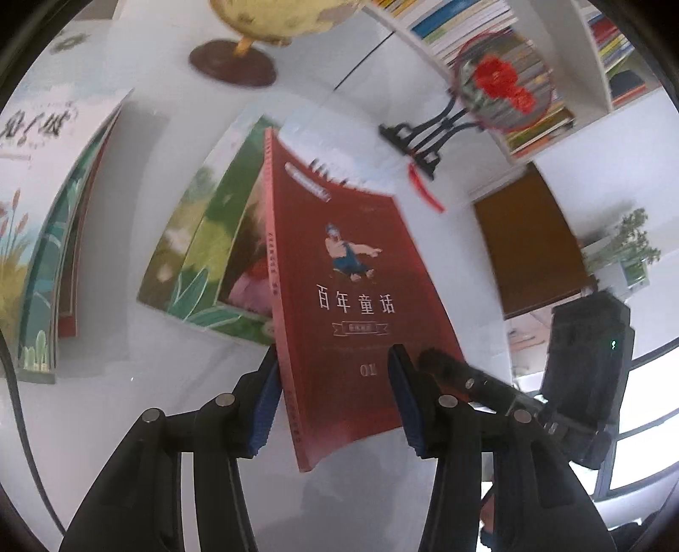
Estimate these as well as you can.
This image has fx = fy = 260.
The spot at pixel (172, 169) is at a depth of 168 mm.
The spot at pixel (308, 155) sits 241 mm from the camera.
The spot at pixel (412, 433) is at a depth of 74 mm.
In this image, the depth of the spot at pixel (386, 231) is roughly 241 mm.
From the camera's viewpoint, the closer of the spot at pixel (195, 173) and the spot at pixel (278, 320) is the spot at pixel (278, 320).
The range from the camera to the spot at pixel (170, 246) is 147 mm.
